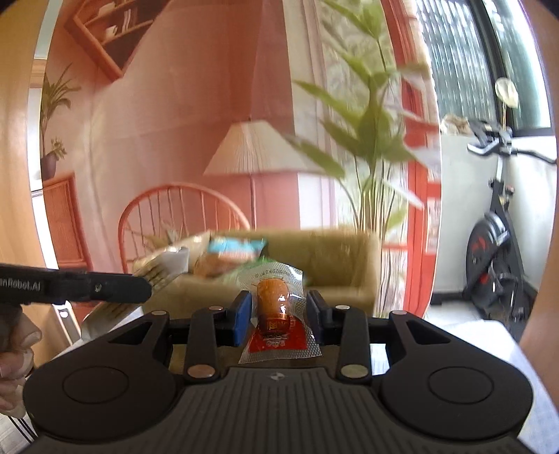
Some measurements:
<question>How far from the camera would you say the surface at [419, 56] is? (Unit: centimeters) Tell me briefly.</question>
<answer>The surface at [419, 56] has a depth from the camera of 49.3 centimeters.</answer>
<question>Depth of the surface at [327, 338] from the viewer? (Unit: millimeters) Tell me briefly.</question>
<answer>Along the camera's viewing axis, the surface at [327, 338] is 97 millimeters out.</answer>
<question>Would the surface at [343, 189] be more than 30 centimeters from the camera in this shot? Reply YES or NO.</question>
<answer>YES</answer>
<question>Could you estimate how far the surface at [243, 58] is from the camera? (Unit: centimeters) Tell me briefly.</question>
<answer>Measured from the camera, the surface at [243, 58] is 51.8 centimeters away.</answer>
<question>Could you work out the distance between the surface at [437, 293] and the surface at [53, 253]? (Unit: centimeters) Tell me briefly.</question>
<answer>Between the surface at [437, 293] and the surface at [53, 253], the distance is 191.8 centimeters.</answer>
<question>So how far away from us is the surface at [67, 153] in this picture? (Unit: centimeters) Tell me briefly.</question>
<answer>The surface at [67, 153] sits 57.9 centimeters from the camera.</answer>
